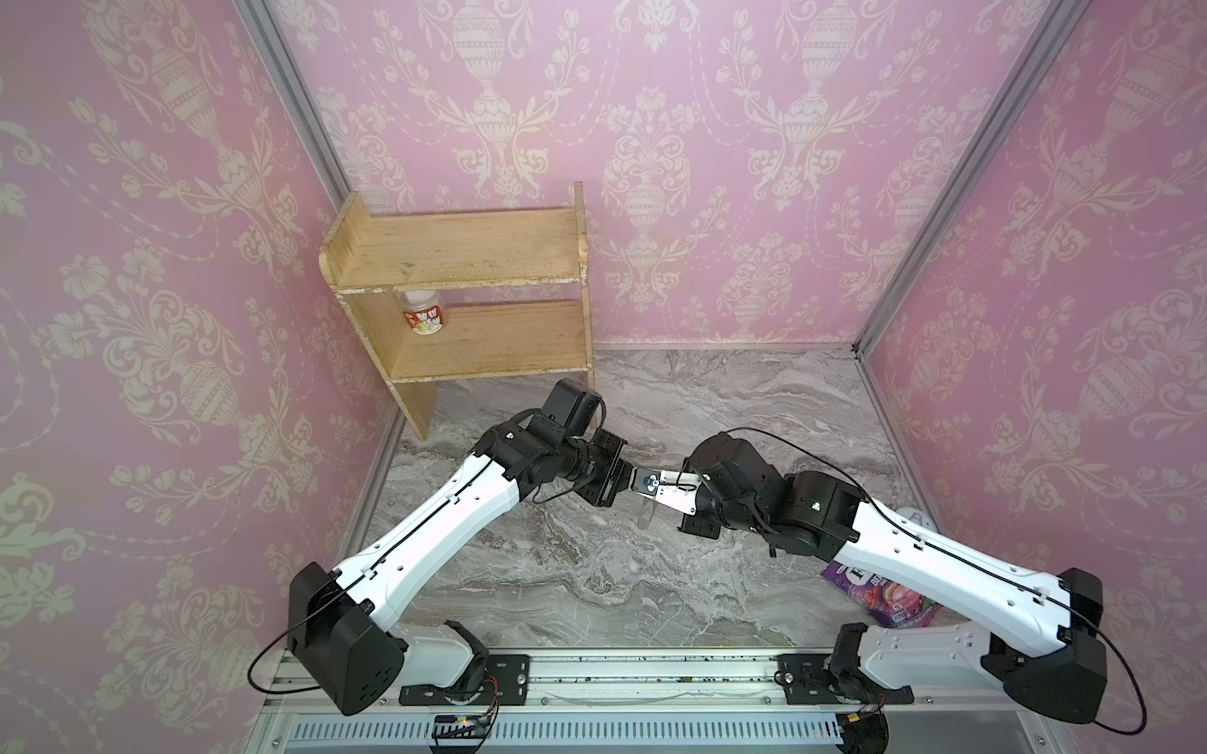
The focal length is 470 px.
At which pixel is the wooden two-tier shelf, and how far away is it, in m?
(476, 295), 1.157 m
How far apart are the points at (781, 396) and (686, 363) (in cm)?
24.7
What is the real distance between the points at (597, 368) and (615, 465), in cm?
56.5
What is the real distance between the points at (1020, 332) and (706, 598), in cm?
70.9
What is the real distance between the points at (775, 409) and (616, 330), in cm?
44.7
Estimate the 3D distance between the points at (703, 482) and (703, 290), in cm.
70.6
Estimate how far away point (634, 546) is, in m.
0.894
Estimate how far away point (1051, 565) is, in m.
0.743
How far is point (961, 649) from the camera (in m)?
0.506
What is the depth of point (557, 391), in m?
0.581
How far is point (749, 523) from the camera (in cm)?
53.1
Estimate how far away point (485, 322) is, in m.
1.002
